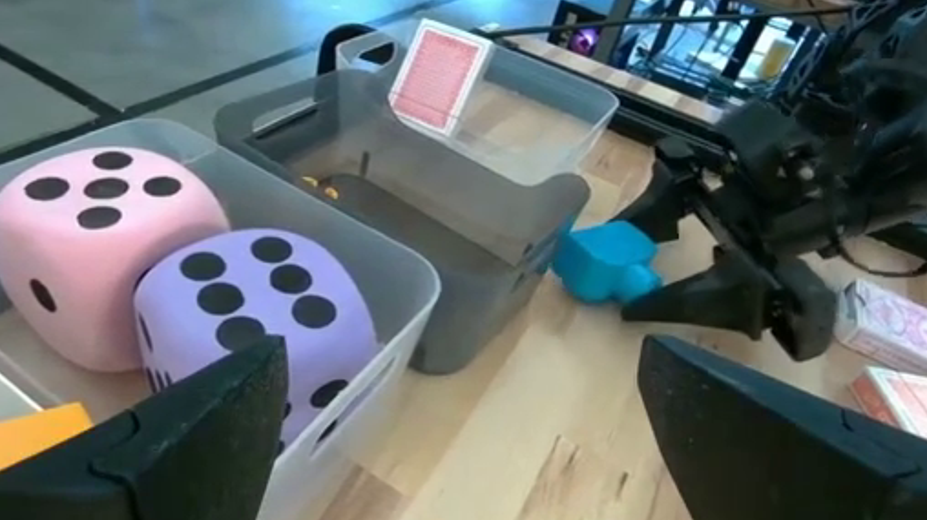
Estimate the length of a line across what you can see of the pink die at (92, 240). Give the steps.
Physical size: about 10.1 cm
Endpoints: (34, 331), (151, 149)
Size in pixels = sqrt((151 - 34)^2 + (331 - 149)^2) = 216 px
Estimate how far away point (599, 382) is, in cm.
34.3
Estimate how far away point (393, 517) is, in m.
0.260
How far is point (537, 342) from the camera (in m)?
0.360
